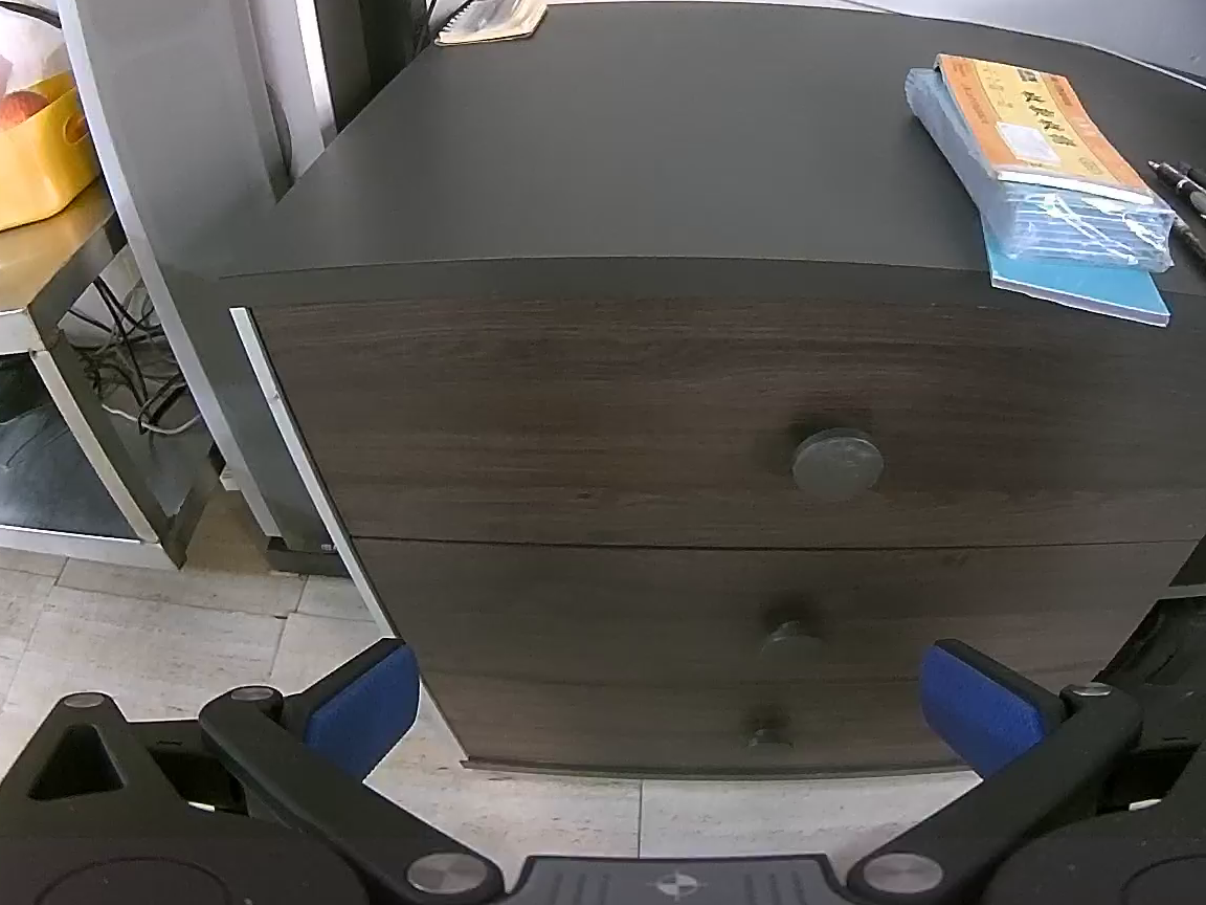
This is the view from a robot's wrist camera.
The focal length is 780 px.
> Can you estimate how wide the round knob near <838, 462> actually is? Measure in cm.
4.8 cm
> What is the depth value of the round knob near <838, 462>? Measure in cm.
39.3 cm
